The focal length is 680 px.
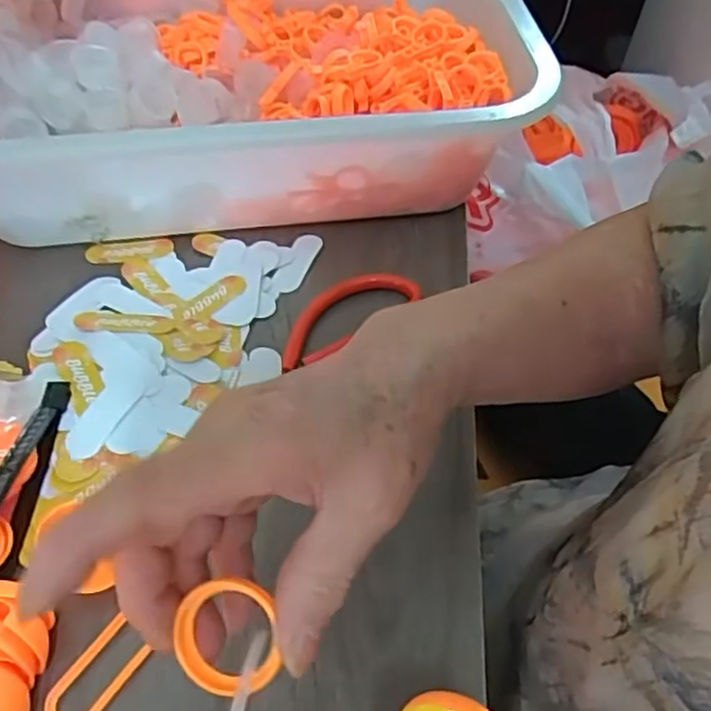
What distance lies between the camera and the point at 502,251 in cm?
60.6

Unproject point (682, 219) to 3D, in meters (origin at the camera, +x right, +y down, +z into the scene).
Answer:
(0.134, -0.055, 0.278)

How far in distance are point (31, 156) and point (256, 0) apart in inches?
10.83

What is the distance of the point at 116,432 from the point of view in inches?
12.80

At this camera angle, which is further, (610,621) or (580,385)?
(580,385)

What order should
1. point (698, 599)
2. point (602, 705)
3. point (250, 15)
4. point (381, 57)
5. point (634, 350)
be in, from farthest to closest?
point (250, 15), point (381, 57), point (634, 350), point (602, 705), point (698, 599)

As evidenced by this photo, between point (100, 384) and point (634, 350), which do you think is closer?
point (634, 350)

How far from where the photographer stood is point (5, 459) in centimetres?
29.7

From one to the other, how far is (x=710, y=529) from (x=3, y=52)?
507 millimetres

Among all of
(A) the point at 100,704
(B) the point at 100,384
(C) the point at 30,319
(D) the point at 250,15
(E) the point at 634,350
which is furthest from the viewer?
(D) the point at 250,15

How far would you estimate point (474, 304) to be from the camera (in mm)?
254

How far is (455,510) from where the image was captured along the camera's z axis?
0.307 meters

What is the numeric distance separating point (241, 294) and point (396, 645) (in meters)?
0.213

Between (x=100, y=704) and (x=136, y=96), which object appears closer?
(x=100, y=704)

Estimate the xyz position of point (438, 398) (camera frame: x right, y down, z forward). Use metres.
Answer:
(0.027, 0.014, 0.219)

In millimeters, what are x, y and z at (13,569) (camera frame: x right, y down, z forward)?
(-149, 94, 292)

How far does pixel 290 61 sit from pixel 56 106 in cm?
16.1

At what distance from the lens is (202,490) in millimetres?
176

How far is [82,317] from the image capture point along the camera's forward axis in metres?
0.373

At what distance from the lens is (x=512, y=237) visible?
0.598m

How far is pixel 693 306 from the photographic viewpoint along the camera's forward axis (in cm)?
28.0

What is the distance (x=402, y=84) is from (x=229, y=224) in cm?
14.3

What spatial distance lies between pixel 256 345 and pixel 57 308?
115 millimetres
